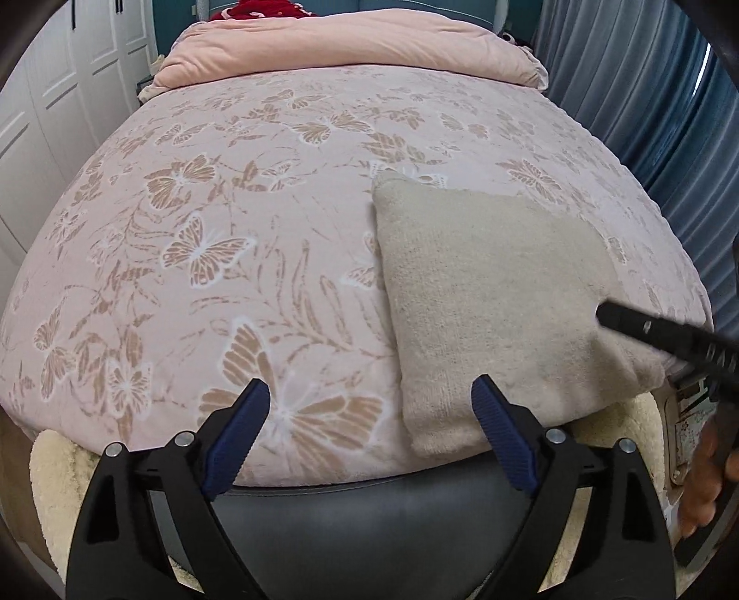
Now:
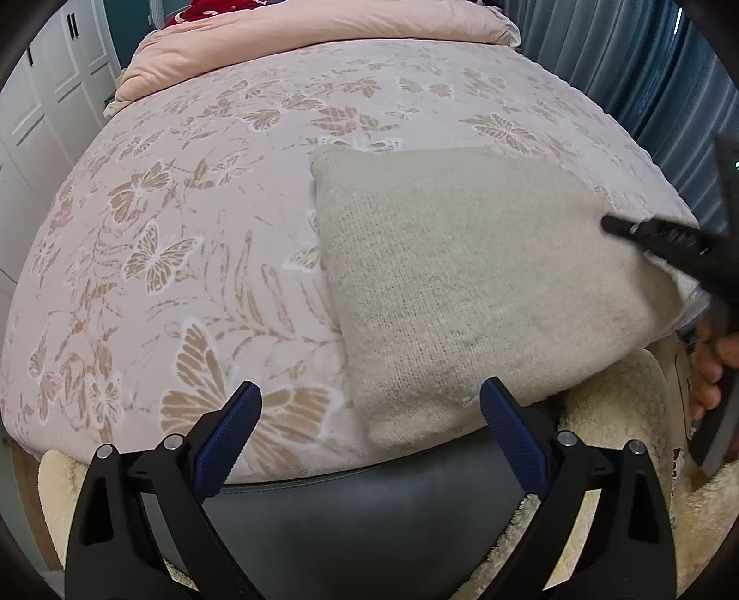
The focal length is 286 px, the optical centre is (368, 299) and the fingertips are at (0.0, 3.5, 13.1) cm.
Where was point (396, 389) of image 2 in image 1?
[445, 411]
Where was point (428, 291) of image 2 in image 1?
[481, 332]
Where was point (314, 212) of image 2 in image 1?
[370, 234]
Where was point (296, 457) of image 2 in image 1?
[341, 462]
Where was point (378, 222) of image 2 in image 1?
[442, 261]
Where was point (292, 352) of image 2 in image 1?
[349, 363]
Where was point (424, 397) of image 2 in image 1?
[465, 418]
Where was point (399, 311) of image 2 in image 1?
[456, 346]
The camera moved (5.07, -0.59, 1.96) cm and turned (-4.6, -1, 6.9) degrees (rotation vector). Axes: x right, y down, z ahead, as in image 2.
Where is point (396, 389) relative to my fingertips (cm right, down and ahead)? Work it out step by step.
In image 1: (445, 411)
Lens distortion: too large to triangulate
Depth by eye: about 14.4 cm
Right of the camera: about 1.4 cm
Down from the camera: about 4.7 cm
Offset = (right, down, depth) - fingertips = (1.4, 4.7, 14.4) - (0.0, 3.5, 13.1) = (1.4, 1.2, 1.3) cm
Between the fingers? maybe
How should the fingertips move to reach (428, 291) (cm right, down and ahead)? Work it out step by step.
In image 1: (481, 332)
Lens distortion: too large to triangulate
Depth by eye: about 16.0 cm
Right of the camera = (x - centre x) * depth / focal length = (428 - 368) * 16.0 / 286 = 3.4 cm
Down from the camera = (y - centre y) * depth / focal length = (291 - 299) * 16.0 / 286 = -0.4 cm
Offset = (right, down, depth) - fingertips = (3.4, -0.4, 16.0) - (0.0, 3.5, 13.1) = (3.4, -3.9, 2.9) cm
Between the fingers? no
